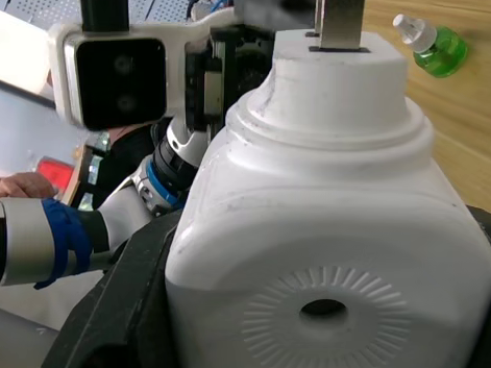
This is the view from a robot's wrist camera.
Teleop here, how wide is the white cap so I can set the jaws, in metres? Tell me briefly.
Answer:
Around 0.026 meters, I'd say.
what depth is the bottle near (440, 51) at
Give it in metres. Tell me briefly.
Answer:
Its depth is about 0.386 meters.
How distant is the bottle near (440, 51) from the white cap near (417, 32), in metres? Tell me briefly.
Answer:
Roughly 0.031 meters in a straight line.
